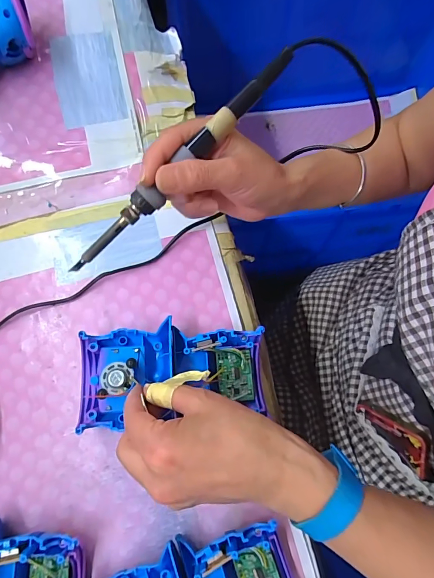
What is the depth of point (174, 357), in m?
0.293
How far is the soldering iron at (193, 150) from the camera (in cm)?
25.1
